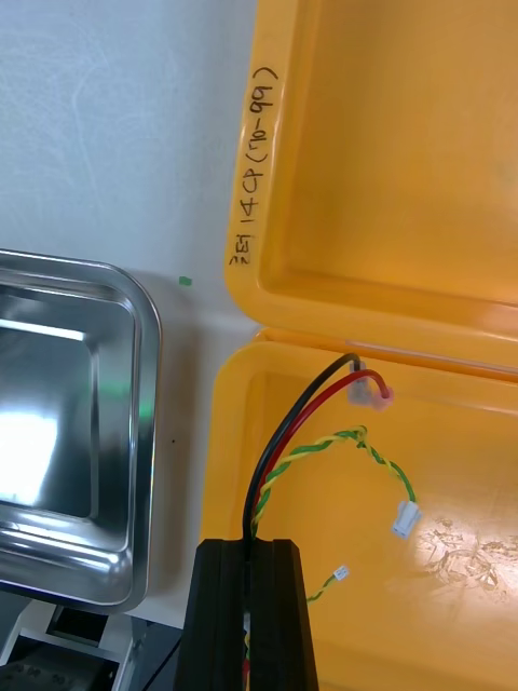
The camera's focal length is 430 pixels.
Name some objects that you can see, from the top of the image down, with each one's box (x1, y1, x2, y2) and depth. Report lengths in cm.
1. yellow plastic tray: [226, 0, 518, 367], 23.0 cm
2. silver metal tray: [0, 252, 161, 611], 28.5 cm
3. green tape piece: [179, 275, 192, 286], 26.4 cm
4. yellow plastic tray: [202, 341, 518, 691], 29.7 cm

